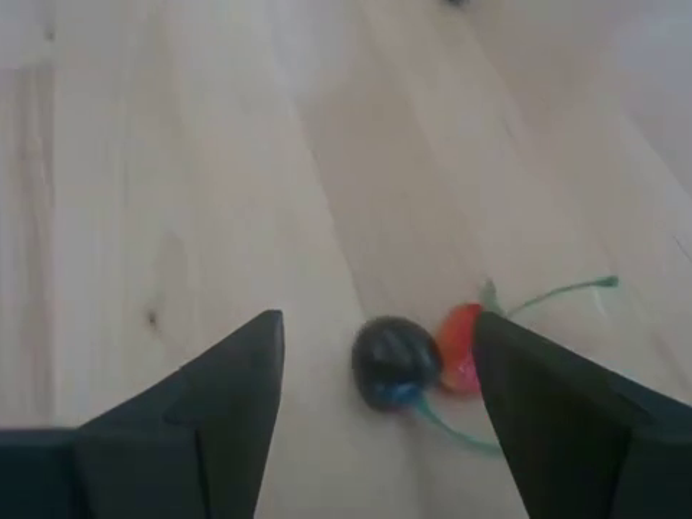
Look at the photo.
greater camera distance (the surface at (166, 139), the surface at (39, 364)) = The surface at (166, 139).
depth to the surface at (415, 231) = 17 centimeters.
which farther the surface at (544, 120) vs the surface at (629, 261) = The surface at (544, 120).
